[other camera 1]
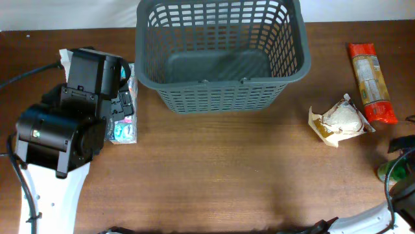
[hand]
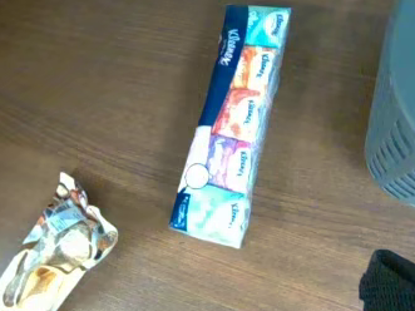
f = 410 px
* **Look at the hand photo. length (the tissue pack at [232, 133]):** 26.6 centimetres
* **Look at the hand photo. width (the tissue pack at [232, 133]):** 6.8 centimetres
